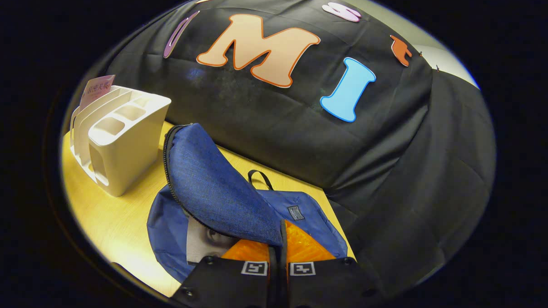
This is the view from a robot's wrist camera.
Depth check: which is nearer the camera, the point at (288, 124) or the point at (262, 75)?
point at (262, 75)

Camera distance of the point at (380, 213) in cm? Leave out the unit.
57.7

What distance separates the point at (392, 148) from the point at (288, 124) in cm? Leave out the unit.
56.3

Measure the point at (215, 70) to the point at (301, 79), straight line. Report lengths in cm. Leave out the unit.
31.6

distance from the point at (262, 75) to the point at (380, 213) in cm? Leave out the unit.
93.6

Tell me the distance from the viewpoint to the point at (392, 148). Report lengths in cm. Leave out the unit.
56.8

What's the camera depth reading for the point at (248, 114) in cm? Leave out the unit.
50.8

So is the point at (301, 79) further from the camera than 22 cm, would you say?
yep

